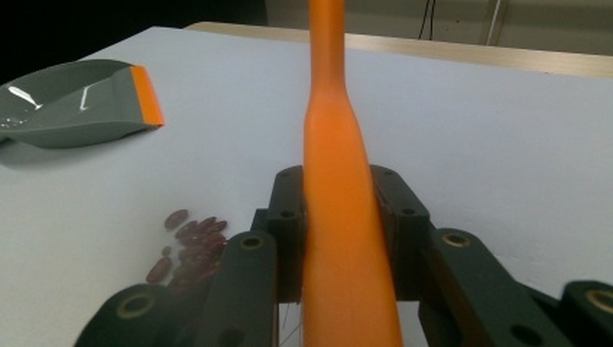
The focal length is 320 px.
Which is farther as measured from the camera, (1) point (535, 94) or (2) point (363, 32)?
(2) point (363, 32)

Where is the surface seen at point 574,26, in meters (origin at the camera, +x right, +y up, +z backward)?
(0.940, 0.510, -1.093)

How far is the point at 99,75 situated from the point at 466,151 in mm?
429

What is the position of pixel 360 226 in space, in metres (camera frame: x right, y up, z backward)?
(0.014, -0.014, -0.083)

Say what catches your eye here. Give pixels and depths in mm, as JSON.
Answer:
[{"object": "dustpan", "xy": [71, 101], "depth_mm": 359}, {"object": "beans", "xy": [190, 242], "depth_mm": 189}]

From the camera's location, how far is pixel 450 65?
0.318 meters

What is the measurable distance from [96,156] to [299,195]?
25.9 centimetres

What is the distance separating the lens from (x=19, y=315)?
16.7 cm

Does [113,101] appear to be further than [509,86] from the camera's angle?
Yes

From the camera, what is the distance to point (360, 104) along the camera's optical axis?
0.928ft

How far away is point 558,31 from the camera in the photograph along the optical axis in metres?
1.122

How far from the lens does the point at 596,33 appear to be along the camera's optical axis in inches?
42.30

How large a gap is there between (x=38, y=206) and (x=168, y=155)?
9.9 cm

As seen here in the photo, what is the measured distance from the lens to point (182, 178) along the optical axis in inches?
9.28

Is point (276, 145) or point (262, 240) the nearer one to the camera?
point (262, 240)

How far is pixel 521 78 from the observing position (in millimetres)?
284

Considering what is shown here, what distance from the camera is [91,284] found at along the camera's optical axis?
0.176m

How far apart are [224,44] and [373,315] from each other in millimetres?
457
